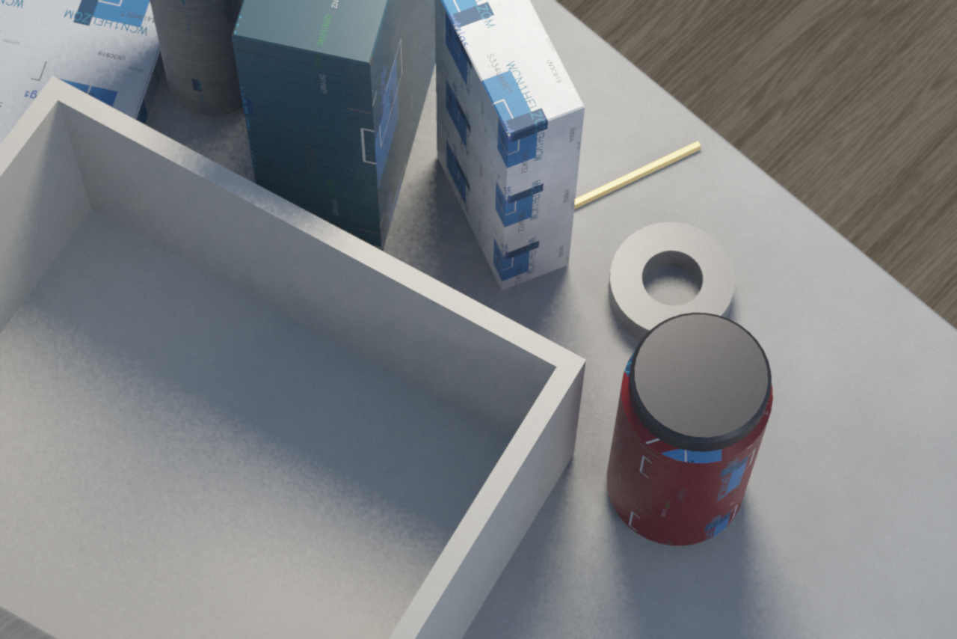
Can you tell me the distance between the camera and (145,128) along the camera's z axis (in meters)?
1.16

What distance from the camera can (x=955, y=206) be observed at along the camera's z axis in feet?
7.60

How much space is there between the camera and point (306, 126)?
1.15 m

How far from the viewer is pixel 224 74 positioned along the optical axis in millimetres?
1254

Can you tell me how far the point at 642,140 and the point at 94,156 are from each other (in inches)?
11.74

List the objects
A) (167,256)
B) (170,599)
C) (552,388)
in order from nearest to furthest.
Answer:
(552,388) < (170,599) < (167,256)

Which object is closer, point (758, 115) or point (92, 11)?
point (92, 11)

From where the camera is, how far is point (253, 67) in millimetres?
1108

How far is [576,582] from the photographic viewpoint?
1187 millimetres

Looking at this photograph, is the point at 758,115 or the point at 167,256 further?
the point at 758,115

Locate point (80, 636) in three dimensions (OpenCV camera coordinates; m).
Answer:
(-0.196, 0.156, 1.170)

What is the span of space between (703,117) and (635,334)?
1.15m

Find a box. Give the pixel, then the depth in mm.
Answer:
(508, 133), 1099 mm

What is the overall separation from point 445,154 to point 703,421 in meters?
0.26

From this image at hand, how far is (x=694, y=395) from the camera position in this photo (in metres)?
1.08

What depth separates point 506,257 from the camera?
1.22m

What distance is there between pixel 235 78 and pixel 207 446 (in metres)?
0.20

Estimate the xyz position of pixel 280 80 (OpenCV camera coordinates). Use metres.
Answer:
(-0.093, -0.112, 1.113)
